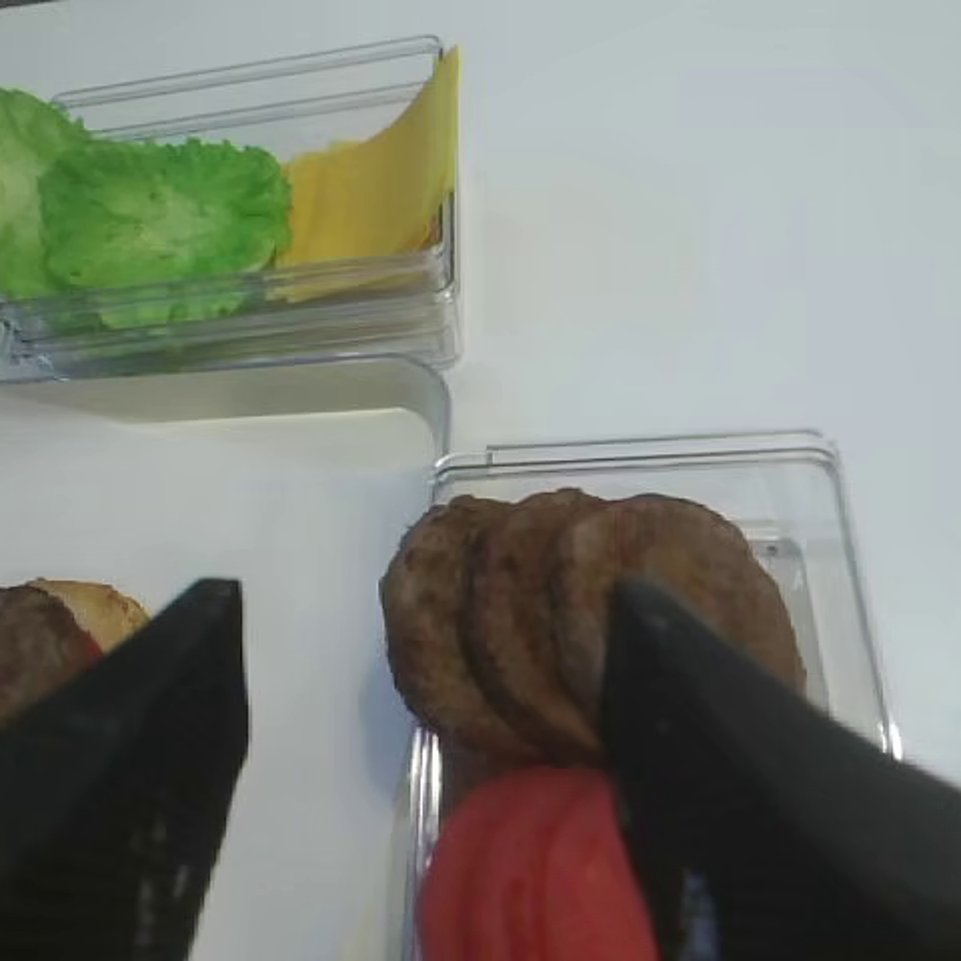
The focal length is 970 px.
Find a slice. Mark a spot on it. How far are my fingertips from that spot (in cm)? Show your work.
Where the fingertips would meet: pixel (424, 650), depth: about 12.2 cm
Slice: pixel (509, 645), depth: about 28.6 cm
Ahead = object depth - fingertip depth = 28.6 - 12.2 = 16.4 cm
Right of the fingertips: about 2.4 cm
Down from the fingertips: about 3.2 cm
Total distance = sqrt(ahead^2 + right^2 + down^2) = sqrt(16.4^2 + 2.4^2 + 3.2^2) = 16.9 cm
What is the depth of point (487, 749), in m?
0.285
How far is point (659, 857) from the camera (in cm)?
9.9
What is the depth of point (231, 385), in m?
0.410
